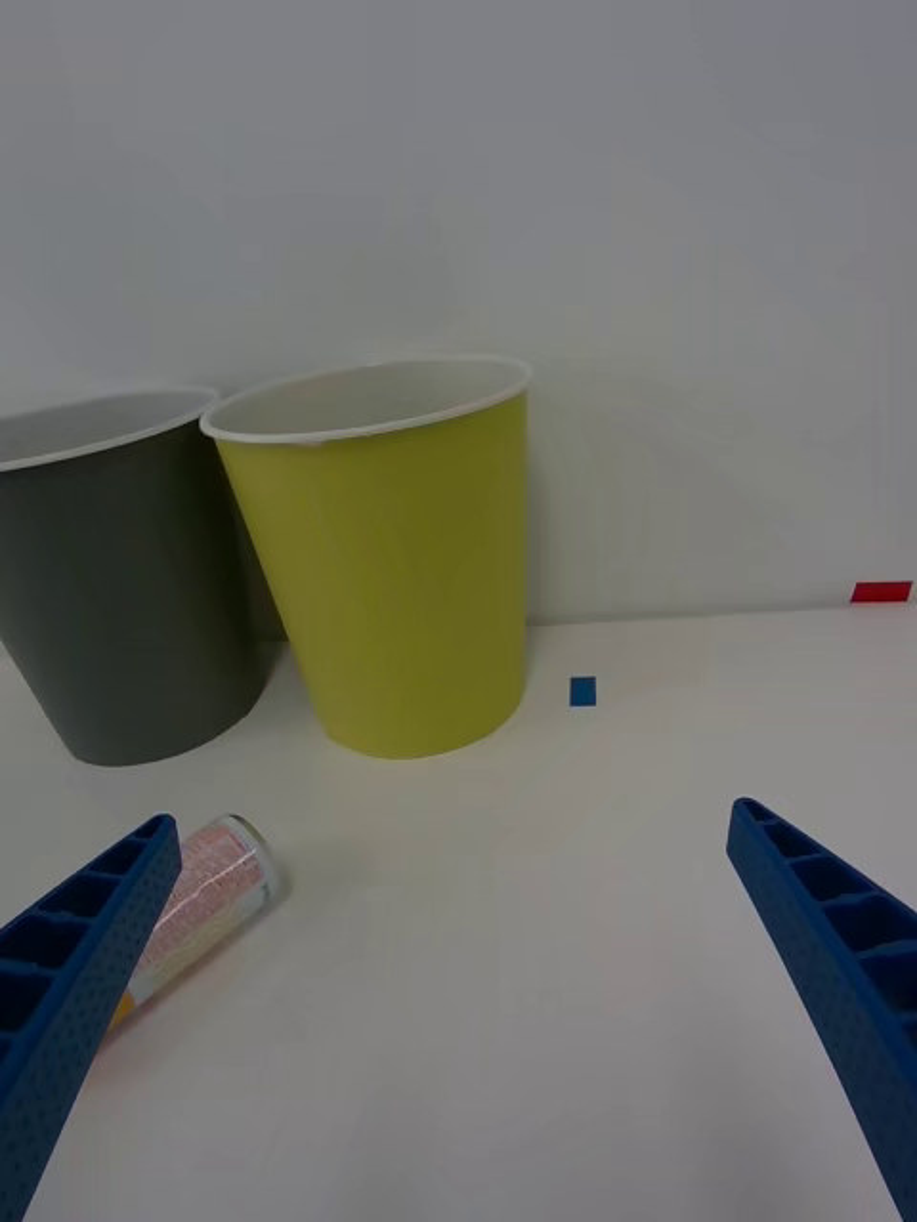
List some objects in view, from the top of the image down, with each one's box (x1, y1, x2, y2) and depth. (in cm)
yellow-green bucket: [203, 357, 531, 758], 40.3 cm
dark gray bucket: [0, 390, 264, 766], 47.1 cm
red and white can: [111, 813, 281, 1025], 37.7 cm

